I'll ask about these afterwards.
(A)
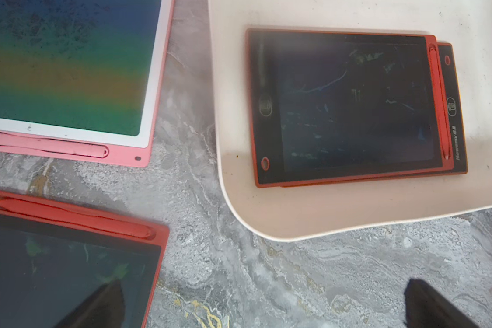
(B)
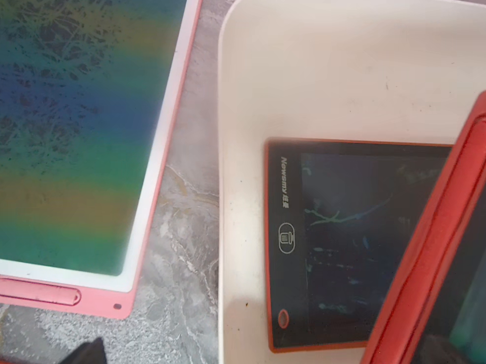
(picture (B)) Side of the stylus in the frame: right.
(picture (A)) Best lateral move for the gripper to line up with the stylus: left.
